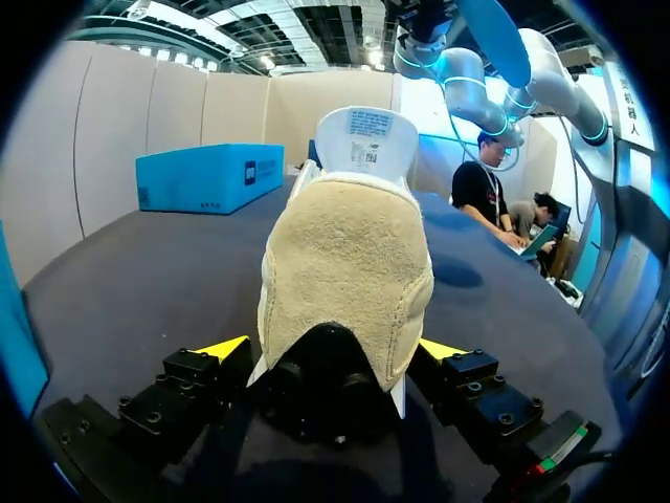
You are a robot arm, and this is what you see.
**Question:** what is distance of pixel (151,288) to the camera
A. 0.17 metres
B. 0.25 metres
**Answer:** A. 0.17 metres

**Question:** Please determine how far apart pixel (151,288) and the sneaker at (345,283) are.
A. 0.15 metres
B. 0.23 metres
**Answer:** B. 0.23 metres

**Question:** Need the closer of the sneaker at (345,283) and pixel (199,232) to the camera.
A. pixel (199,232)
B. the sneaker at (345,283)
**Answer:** B. the sneaker at (345,283)

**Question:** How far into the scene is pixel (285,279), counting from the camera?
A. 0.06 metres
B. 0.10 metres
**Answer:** A. 0.06 metres

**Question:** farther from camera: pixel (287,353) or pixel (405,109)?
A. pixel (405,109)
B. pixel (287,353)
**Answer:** A. pixel (405,109)

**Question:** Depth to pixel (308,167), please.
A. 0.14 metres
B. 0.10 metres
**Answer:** A. 0.14 metres

